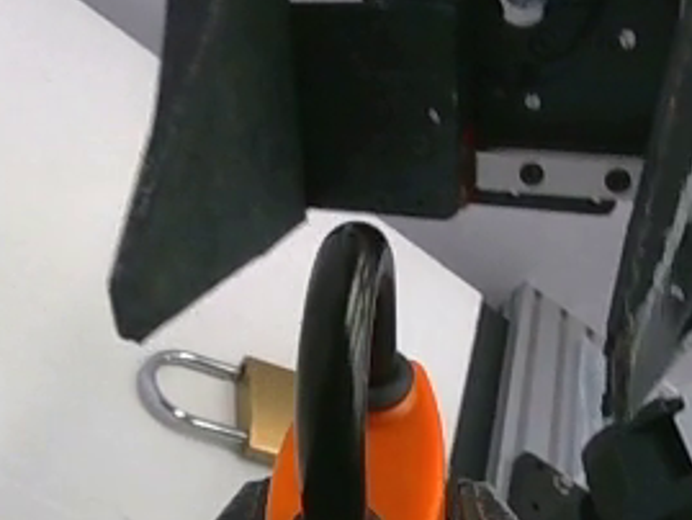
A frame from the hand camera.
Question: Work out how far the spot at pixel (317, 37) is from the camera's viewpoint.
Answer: 238 millimeters

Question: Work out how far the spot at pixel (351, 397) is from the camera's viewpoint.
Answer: 100 millimeters

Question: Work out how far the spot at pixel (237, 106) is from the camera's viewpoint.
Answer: 217 millimeters

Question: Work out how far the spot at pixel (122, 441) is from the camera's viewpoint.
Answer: 508 millimeters

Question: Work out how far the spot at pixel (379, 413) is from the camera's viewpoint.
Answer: 121 millimeters

